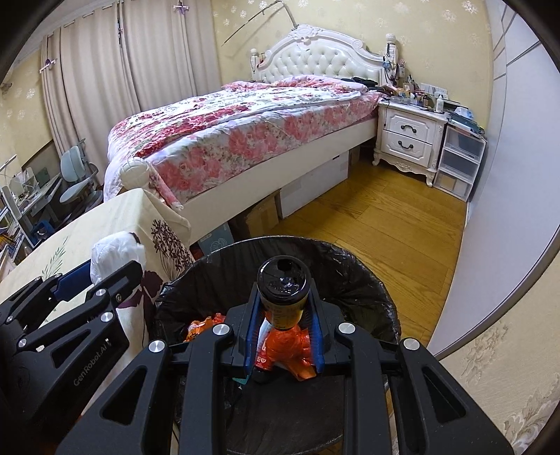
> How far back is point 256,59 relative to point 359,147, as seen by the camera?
Close to 0.573 m.
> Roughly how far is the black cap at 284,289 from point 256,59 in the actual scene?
~3.119 m
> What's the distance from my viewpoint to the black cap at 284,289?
Roughly 0.089 m from the viewpoint.
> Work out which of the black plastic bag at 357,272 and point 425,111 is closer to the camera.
The black plastic bag at 357,272, it seems.
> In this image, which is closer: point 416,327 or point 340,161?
That's point 416,327.
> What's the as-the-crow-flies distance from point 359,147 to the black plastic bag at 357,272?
I get 1.592 m.
